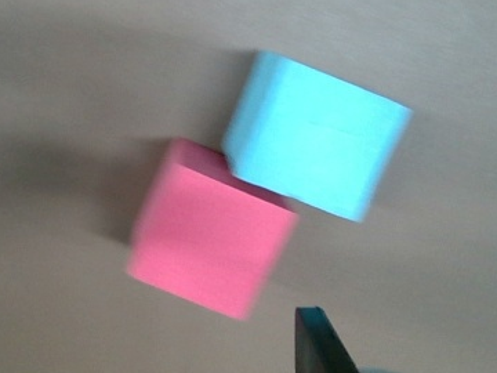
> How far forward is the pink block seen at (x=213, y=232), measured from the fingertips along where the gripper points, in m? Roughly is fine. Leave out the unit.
0.08
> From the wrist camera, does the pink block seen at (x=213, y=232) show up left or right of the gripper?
right
